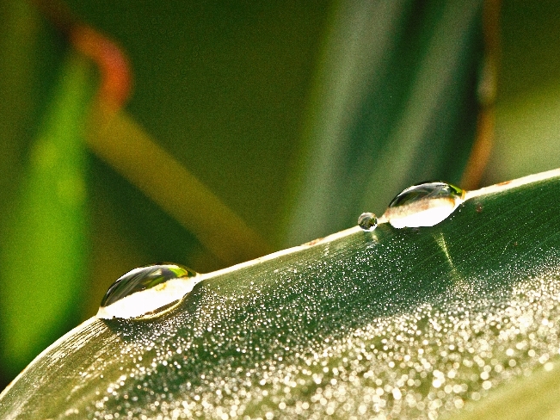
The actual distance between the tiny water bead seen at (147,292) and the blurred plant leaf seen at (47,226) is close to ten millimetres.
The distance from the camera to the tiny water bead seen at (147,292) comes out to forty millimetres.
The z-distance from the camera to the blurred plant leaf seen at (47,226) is forty-eight millimetres.
